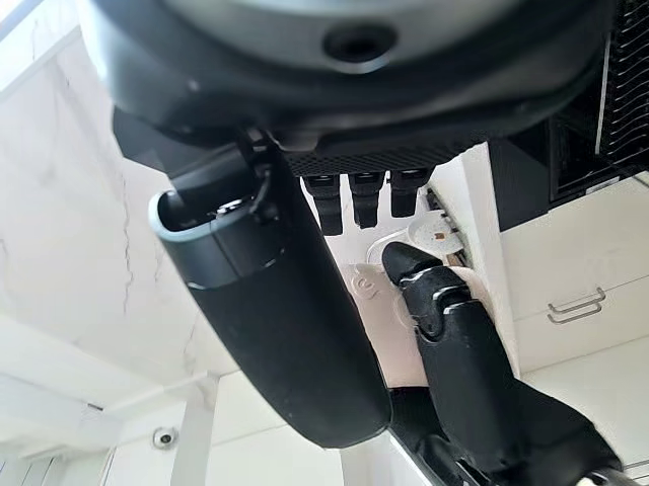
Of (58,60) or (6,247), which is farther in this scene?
(6,247)

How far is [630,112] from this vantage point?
1.672ft

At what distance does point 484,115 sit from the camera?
0.053 m

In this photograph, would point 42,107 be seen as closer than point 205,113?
No

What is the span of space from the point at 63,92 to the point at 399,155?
1.021m

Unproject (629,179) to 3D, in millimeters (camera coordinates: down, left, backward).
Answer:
(-148, -599, -585)

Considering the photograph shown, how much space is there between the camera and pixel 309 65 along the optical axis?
0.046m

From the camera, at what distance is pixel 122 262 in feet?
3.284

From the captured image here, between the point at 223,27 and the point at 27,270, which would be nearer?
the point at 223,27

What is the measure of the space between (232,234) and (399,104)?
0.122 ft

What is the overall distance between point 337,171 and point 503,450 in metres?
0.182

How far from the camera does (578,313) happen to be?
84.0cm

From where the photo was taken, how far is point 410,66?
0.151 ft

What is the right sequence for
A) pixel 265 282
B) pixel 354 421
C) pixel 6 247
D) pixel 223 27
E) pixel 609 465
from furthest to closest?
pixel 6 247 > pixel 609 465 > pixel 354 421 > pixel 265 282 > pixel 223 27

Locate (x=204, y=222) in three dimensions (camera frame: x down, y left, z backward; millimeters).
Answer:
(-6, 23, -59)

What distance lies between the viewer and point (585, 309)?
2.707 feet

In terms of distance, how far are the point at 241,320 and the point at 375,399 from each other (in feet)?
0.164

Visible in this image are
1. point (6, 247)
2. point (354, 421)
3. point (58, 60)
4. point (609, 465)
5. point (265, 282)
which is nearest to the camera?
point (265, 282)

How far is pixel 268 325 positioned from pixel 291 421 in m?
0.035

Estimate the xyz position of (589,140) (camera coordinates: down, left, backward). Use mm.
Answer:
(-205, -475, -535)

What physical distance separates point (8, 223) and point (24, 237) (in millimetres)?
57

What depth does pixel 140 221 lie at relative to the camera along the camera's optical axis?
916 mm

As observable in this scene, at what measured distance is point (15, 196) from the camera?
87.5 cm
